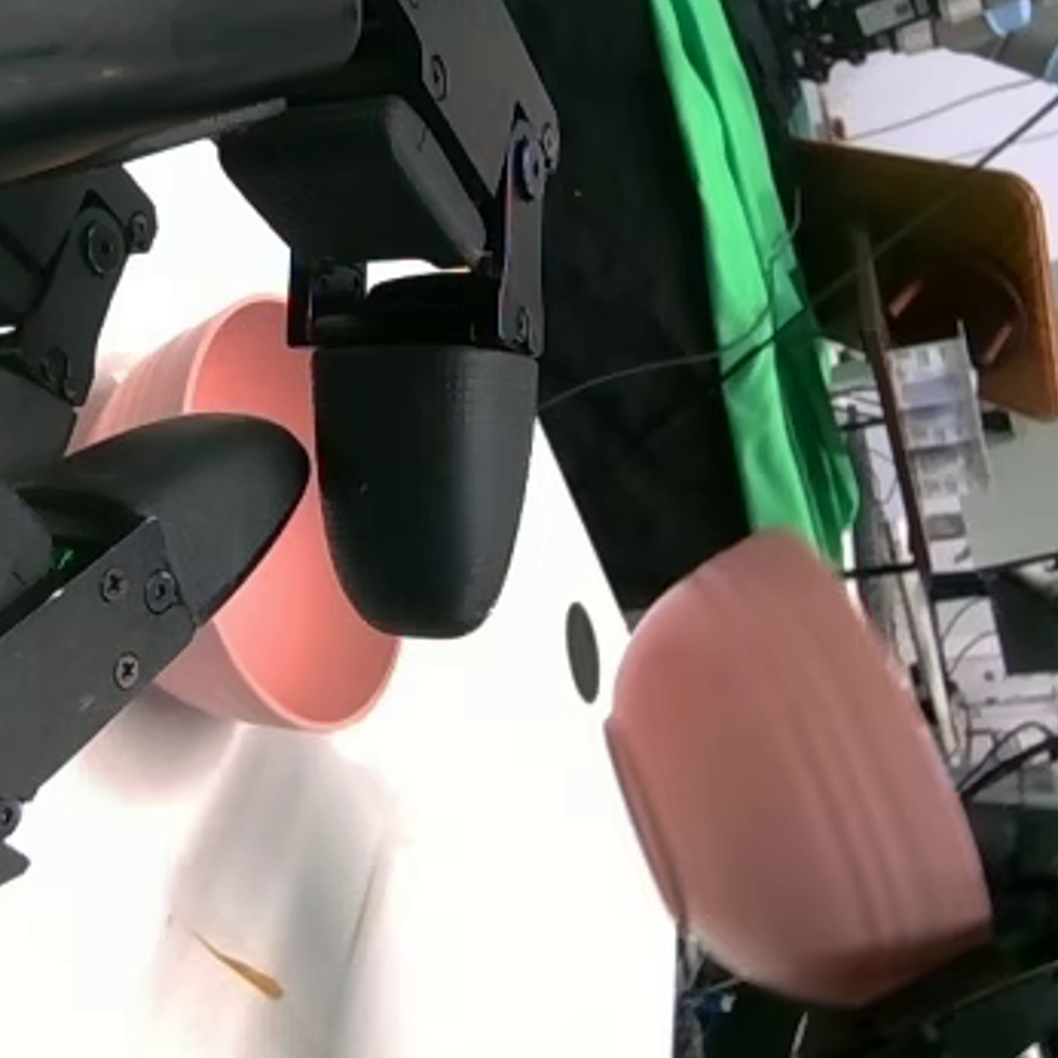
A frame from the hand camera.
Operator: Camera-wise, the green cloth or the held bowl, which is closer?
(A) the green cloth
(B) the held bowl
Robot: B
Operator: Could you tell me how long the held bowl is in the real world?
(A) 10.3 cm
(B) 5.2 cm
(C) 2.6 cm
Robot: A
